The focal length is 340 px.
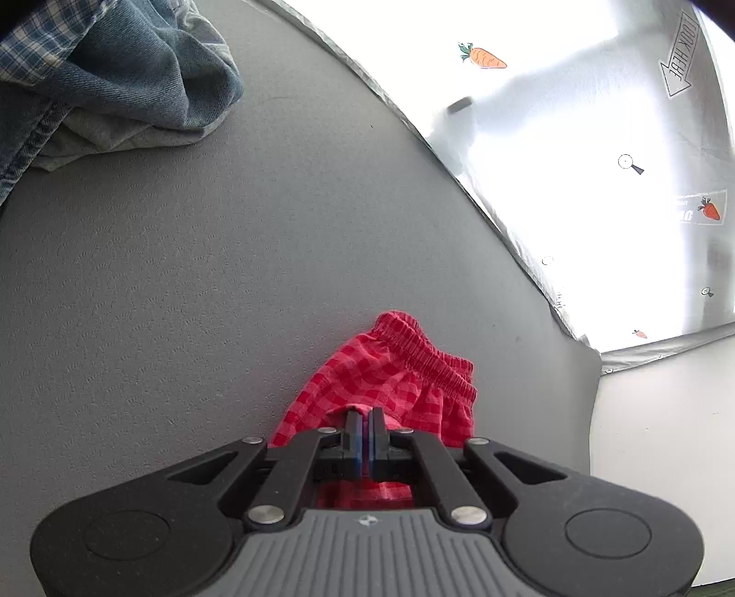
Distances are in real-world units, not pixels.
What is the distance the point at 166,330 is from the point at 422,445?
0.16 m

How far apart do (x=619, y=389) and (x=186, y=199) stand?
111.8 cm

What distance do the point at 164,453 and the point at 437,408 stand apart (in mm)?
196

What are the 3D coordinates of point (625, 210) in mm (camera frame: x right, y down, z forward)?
(465, -224, 455)

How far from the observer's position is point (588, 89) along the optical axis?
30.0 cm

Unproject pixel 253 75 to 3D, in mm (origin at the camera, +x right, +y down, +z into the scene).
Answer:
(-115, -263, 260)

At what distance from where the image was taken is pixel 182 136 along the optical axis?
0.19 meters

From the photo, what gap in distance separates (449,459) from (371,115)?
17.52 inches

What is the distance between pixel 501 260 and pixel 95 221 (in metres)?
0.60

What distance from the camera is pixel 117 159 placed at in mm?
165

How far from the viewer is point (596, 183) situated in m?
0.44

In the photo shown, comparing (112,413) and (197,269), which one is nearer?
(112,413)

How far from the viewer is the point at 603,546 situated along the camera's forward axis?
0.140 ft

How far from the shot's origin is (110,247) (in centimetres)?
16.0

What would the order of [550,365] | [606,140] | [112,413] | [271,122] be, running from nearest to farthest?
[112,413], [271,122], [606,140], [550,365]

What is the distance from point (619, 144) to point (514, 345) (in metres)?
0.38

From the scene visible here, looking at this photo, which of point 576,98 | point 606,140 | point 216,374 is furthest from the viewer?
point 606,140

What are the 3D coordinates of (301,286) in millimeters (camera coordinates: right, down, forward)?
(-50, -37, 260)

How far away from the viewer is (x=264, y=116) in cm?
26.2

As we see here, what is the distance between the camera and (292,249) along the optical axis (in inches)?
10.27

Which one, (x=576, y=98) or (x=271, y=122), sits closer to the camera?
(x=271, y=122)

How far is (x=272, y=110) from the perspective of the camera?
27.1 cm

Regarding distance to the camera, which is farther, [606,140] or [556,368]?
[556,368]
